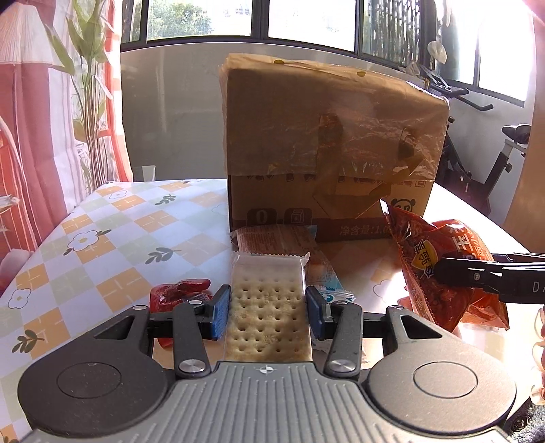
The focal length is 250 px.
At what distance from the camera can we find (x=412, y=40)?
1467 millimetres

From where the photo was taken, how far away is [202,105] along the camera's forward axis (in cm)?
130.1

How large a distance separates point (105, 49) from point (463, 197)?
5.821 ft

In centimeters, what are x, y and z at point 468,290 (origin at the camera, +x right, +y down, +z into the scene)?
(14.2, 4.2, 13.6)

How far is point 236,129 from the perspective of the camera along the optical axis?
0.818 ft

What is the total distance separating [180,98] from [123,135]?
0.697m

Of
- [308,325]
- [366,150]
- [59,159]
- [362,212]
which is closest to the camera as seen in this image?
[308,325]

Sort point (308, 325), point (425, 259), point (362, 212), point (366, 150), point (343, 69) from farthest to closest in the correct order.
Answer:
point (362, 212), point (366, 150), point (343, 69), point (425, 259), point (308, 325)

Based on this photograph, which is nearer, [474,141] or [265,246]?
[265,246]

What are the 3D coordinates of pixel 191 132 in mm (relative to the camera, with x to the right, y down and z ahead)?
(-439, -574, 1362)

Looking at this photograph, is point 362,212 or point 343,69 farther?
point 362,212

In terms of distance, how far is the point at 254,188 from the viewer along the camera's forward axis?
28.7cm

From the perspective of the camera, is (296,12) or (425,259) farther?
(296,12)

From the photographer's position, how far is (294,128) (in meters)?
0.255

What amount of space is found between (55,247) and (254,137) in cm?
34.1

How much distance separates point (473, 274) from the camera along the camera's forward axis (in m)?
0.131

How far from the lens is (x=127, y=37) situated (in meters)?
1.045

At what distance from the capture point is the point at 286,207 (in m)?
0.303

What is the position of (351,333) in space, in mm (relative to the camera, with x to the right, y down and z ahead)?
(28, 34, 78)

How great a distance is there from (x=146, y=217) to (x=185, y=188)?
130 mm

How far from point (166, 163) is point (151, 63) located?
24.59 inches

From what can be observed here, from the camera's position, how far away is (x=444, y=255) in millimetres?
159

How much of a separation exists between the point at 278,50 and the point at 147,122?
87.6 centimetres
